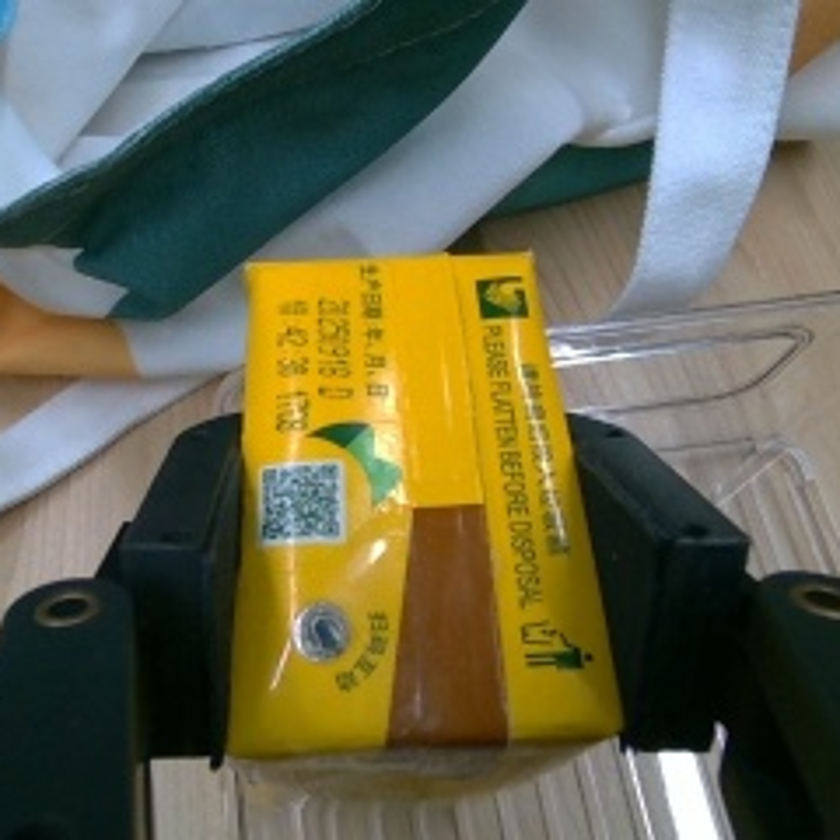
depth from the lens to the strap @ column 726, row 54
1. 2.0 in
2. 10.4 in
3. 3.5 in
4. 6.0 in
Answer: 4
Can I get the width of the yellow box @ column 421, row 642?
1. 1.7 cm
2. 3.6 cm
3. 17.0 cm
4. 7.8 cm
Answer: 2
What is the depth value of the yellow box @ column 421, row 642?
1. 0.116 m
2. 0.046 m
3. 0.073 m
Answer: 3
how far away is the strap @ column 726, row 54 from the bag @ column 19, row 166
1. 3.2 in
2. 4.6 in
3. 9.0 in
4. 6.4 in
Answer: 4
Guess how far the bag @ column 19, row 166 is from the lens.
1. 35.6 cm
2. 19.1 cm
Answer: 2
